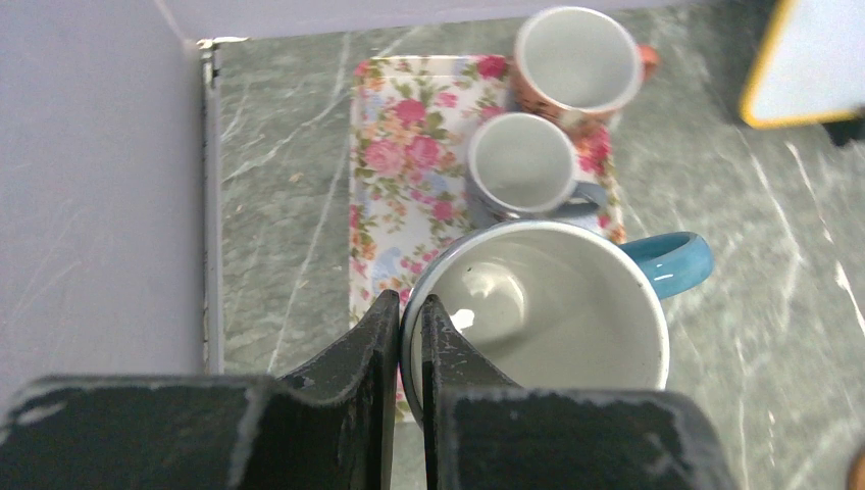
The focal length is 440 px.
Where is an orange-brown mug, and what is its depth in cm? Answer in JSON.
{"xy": [583, 66], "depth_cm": 32.0}
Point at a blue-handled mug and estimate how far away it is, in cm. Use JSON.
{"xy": [551, 293], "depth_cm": 17.3}
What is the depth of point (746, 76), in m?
0.412
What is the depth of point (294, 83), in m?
0.388
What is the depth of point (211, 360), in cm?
33.5
